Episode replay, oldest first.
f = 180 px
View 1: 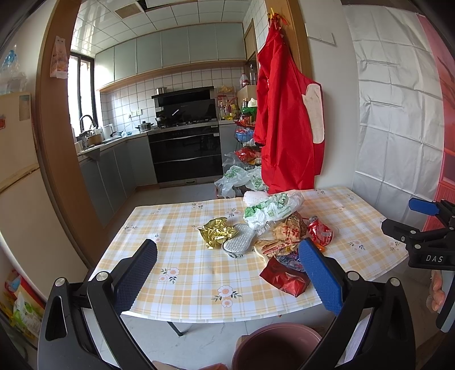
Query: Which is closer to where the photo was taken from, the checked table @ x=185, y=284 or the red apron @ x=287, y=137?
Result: the checked table
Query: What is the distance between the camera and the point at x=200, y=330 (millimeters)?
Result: 654 mm
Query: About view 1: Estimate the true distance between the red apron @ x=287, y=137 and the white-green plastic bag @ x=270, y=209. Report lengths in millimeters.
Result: 404 mm
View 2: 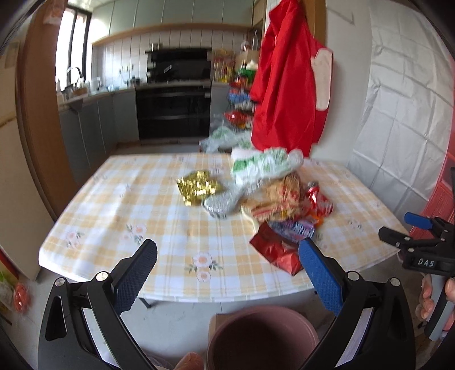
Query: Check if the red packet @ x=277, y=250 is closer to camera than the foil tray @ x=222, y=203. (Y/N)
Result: Y
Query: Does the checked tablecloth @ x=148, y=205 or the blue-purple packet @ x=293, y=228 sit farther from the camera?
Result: the checked tablecloth
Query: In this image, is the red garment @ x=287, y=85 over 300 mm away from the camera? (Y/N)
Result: Y
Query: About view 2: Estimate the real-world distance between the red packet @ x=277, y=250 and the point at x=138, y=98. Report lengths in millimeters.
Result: 2160 mm
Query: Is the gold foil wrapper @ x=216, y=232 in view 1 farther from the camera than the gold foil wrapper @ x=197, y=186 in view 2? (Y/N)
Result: Y
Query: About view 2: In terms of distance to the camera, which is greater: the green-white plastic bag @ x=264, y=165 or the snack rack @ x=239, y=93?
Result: the snack rack
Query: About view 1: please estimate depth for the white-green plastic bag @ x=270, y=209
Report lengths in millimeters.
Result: 513 mm
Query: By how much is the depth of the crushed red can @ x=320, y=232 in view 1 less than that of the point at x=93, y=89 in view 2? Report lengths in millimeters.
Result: 1070 mm
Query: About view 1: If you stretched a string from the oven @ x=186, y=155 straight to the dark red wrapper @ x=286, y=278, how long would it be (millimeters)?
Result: 2000 mm
